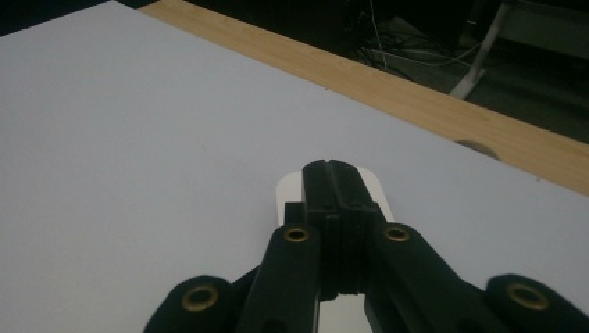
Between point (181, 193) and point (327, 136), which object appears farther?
point (327, 136)

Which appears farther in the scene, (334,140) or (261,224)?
(334,140)

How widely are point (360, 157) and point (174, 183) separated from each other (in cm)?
14.8

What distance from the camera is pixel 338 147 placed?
0.835 feet

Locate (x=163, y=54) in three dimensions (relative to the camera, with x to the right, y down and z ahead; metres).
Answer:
(-0.156, -0.135, 0.360)

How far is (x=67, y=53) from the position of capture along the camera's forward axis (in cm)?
36.0

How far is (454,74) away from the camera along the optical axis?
60.89 inches

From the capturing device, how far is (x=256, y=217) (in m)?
0.210

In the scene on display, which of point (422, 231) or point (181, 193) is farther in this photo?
point (181, 193)

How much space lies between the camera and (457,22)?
1417 mm

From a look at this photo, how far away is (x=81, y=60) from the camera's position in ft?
1.152

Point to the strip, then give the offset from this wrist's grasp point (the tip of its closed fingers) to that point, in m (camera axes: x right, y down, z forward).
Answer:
(288, 194), offset (-0.012, 0.009, 0.071)

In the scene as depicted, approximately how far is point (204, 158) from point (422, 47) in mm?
1818

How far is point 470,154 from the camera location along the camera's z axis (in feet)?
0.815

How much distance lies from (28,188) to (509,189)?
14.33 inches

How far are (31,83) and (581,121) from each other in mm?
1819

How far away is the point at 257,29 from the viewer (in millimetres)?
442

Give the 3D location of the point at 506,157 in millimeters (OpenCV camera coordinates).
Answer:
(192, -9, 270)
